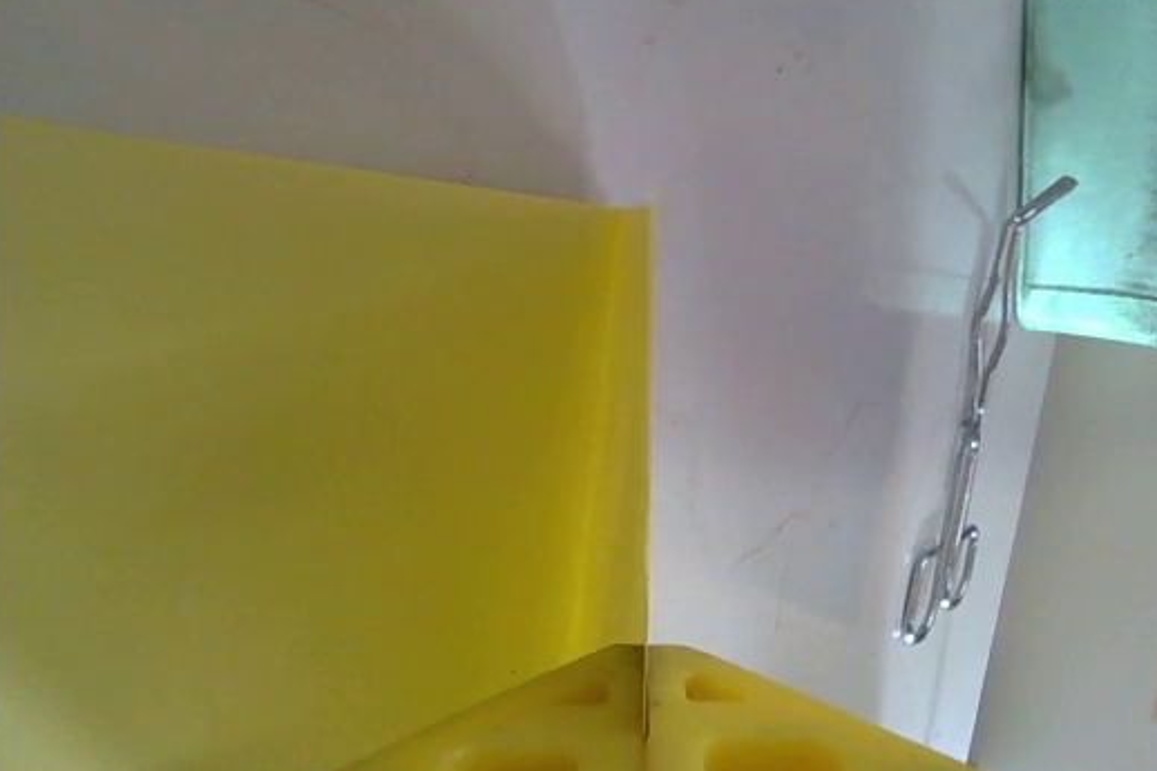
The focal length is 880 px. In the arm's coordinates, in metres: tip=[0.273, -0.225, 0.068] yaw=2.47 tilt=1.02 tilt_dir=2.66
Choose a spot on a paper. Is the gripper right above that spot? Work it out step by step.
Paper: pixel (322, 412)
Where the gripper would land: (328, 567)
Offset right in the picture ≈ 0.002 m
Offset up in the picture ≈ 0.022 m
Picture right, in the arm's axes = (cos(yaw), sin(yaw)) = (cos(2.47), sin(2.47)) = (-0.783, 0.622)
Picture up, in the arm's axes = (-sin(yaw), cos(yaw)) = (-0.622, -0.783)
Move = offset right · picture right + offset up · picture up = 0.002 · (-0.783, 0.622) + 0.022 · (-0.622, -0.783) = (-0.015, -0.016) m
New position = tip + move = (0.273, -0.225) + (-0.015, -0.016) = (0.258, -0.241) m
Distance to move = √((-0.015)² + (-0.016)²) = 0.022 m
Lined up (within 0.02 m)? 0.022 ≥ 0.02, so no
